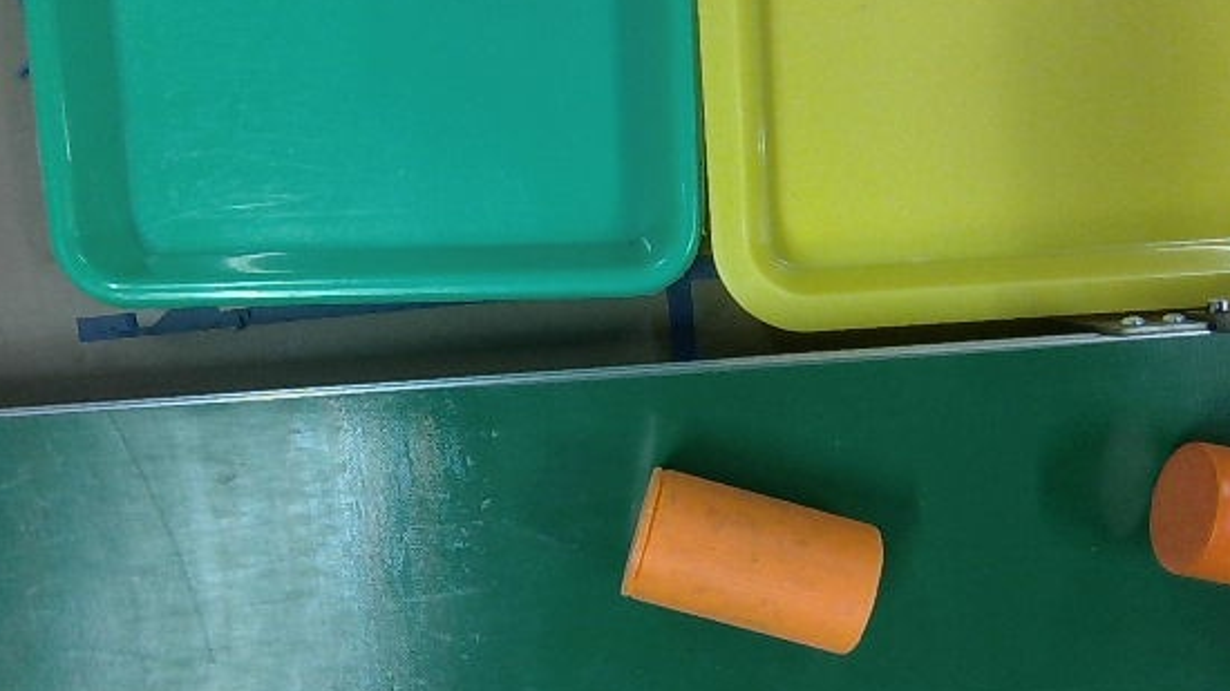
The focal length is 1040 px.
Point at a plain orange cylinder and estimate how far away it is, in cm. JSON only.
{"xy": [741, 560], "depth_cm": 34.9}
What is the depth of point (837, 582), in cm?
35.0
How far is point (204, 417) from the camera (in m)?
0.37
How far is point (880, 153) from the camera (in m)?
0.42
